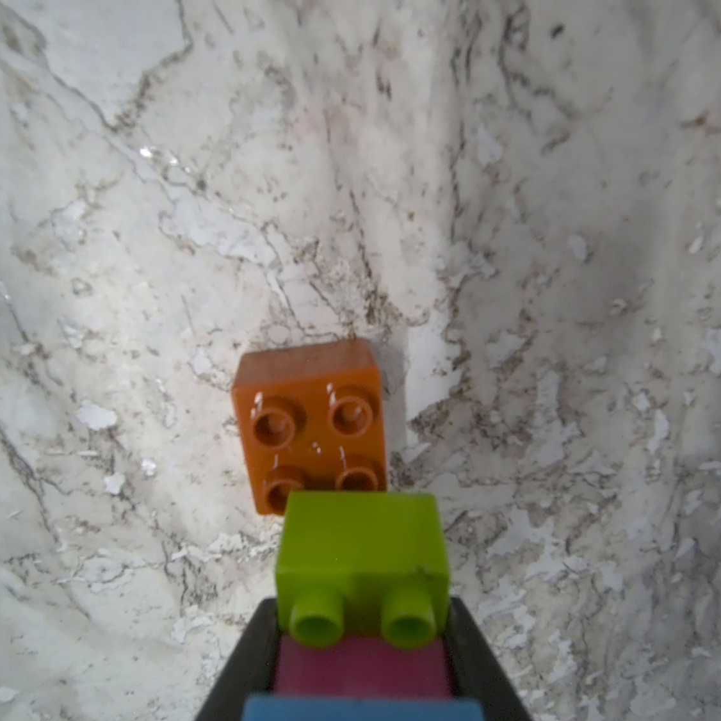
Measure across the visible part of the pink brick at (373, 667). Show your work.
Real size ≈ 3.0 cm
Edges: (277, 665), (448, 669)
Size in pixels = √((448 - 277)² + (669 - 665)²) = 171 px
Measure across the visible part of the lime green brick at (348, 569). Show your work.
Real size ≈ 3.0 cm
Edges: (276, 568), (449, 571)
Size in pixels = √((449 - 276)² + (571 - 568)²) = 173 px
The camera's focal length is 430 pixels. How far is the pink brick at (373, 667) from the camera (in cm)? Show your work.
Depth = focal length · real size / size in pixels = 430 · 3.0 / 171 = 7.5 cm
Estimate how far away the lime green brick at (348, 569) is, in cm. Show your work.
Depth = focal length · real size / size in pixels = 430 · 3.0 / 173 = 7.5 cm
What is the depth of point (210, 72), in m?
0.08
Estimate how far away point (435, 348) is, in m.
0.11
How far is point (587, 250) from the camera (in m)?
0.11
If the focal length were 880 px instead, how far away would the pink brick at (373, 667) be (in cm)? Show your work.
Depth = focal length · real size / size in pixels = 880 · 3.0 / 171 = 15.4 cm
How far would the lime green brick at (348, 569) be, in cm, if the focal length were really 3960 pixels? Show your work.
Depth = focal length · real size / size in pixels = 3960 · 3.0 / 173 = 68.7 cm
